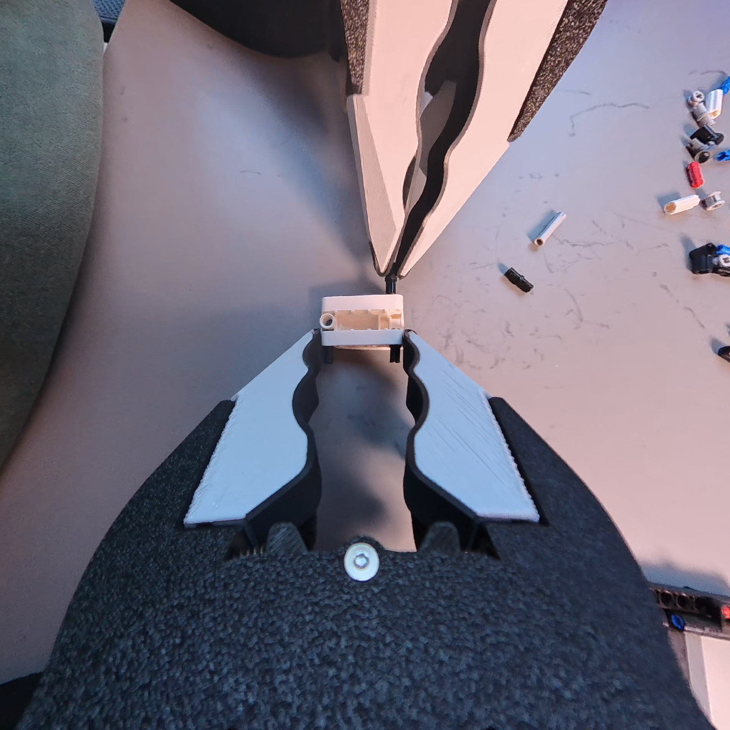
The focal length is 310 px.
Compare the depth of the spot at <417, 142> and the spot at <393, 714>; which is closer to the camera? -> the spot at <393, 714>
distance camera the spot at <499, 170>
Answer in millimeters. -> 179 mm, roughly.
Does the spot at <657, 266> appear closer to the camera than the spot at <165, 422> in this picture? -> No.
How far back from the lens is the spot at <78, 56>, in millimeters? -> Around 147 mm.
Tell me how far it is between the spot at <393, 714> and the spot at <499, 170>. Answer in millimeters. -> I get 224 mm.
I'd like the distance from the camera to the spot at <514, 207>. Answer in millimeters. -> It's roughly 176 mm from the lens.
